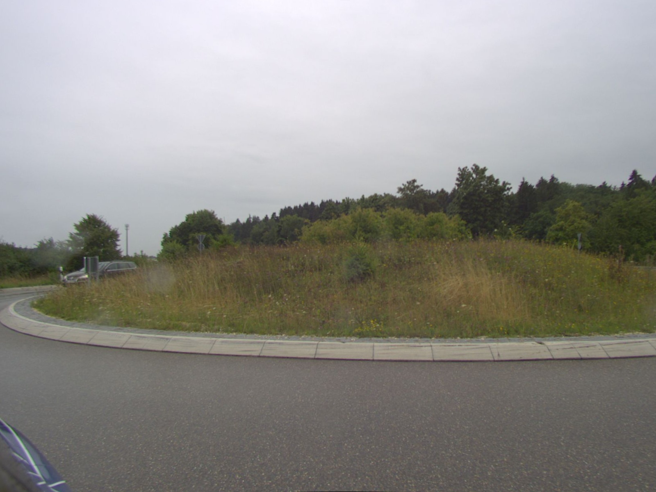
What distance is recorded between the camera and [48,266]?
3136cm

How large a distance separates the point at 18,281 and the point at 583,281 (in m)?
31.7

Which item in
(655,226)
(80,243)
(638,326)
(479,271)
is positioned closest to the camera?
(638,326)

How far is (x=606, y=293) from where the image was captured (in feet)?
30.0

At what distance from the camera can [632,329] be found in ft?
21.6

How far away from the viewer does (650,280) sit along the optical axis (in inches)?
402

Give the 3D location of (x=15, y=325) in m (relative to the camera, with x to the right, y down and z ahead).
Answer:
(-6.23, 1.55, 8.50)

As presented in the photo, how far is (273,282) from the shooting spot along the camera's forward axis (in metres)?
10.6

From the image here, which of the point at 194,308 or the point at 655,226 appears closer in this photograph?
the point at 194,308

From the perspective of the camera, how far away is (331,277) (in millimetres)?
10400

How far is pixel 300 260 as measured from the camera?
1304 cm

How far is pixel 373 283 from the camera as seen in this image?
9.69 m

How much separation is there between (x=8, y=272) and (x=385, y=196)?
166ft

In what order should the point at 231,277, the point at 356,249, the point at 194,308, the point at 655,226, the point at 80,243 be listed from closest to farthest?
the point at 194,308 → the point at 231,277 → the point at 356,249 → the point at 80,243 → the point at 655,226

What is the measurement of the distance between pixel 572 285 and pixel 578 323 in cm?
153

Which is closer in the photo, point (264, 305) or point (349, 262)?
point (264, 305)

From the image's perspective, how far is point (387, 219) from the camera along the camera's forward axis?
699 inches

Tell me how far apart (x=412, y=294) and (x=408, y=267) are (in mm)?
1273

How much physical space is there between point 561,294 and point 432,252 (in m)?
3.54

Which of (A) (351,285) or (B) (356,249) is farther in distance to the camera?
(B) (356,249)

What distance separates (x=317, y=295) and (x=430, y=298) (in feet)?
8.08

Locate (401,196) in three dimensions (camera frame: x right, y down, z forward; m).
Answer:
(9.88, -6.37, 54.02)

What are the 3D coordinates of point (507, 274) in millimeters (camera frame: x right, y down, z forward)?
(4486, 681, 9974)
